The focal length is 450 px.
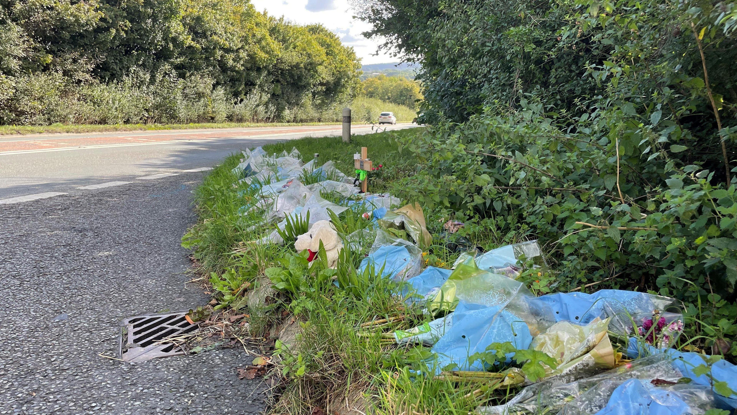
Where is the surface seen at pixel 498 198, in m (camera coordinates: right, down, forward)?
(0.92, -0.06, 3.22)

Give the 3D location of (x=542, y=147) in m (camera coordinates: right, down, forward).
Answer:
(1.15, -0.40, 3.01)

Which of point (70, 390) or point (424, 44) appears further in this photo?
point (424, 44)

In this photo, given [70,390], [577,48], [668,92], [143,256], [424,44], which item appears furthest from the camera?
[424,44]

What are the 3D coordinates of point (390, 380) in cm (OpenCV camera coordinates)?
(8, 65, 170)

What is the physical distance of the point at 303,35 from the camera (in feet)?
105

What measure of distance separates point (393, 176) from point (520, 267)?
3.15m

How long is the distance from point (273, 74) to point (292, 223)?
26807mm

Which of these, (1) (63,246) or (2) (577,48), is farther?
(2) (577,48)

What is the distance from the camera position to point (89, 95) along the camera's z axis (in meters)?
16.0

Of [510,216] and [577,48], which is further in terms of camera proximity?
[577,48]

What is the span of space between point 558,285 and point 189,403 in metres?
1.88

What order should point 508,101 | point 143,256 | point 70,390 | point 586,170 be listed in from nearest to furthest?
point 70,390 < point 586,170 < point 143,256 < point 508,101

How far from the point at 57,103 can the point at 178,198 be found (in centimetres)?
1257

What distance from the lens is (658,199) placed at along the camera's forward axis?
2.09m

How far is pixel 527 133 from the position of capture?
3.03 m

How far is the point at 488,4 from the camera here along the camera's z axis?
529 centimetres

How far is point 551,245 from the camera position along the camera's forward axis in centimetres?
298

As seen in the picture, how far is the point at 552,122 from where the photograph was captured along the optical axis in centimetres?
427

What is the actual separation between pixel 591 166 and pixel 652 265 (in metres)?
0.70

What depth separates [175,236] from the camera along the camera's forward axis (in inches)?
156

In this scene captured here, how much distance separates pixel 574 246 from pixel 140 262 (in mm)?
2893

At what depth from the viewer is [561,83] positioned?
480cm
